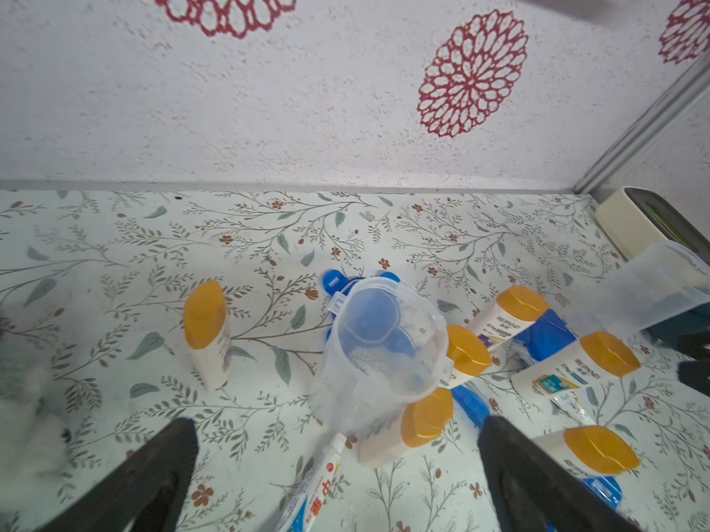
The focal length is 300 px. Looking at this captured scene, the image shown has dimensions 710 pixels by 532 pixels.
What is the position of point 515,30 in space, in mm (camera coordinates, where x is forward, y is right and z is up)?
(397, 212, 292)

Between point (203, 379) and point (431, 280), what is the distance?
29.3 cm

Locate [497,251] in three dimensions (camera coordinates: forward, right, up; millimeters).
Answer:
(482, 227, 22)

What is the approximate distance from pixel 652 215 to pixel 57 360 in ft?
2.94

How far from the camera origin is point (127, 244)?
1.076 ft

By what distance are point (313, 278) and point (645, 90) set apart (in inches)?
27.69

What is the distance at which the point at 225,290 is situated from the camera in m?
0.33

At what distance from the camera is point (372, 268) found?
397 mm

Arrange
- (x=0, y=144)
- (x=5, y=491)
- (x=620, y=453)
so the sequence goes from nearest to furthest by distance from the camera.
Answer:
(x=5, y=491), (x=620, y=453), (x=0, y=144)

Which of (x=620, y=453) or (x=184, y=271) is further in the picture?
(x=184, y=271)

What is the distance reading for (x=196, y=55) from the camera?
30.9cm

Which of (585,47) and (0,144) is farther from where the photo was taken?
(585,47)

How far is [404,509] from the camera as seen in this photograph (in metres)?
0.26

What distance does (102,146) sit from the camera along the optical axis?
344 mm

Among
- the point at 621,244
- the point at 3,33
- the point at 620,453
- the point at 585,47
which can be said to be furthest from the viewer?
the point at 621,244

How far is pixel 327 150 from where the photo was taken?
44.8cm

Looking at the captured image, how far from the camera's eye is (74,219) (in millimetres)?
329

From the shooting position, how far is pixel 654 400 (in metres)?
0.39

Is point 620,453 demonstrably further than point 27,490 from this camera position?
Yes

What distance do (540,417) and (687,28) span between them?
625 millimetres

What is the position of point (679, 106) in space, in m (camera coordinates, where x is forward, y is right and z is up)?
(0.589, 0.624, 0.288)

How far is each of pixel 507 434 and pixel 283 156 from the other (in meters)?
0.42

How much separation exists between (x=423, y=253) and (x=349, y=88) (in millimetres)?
233
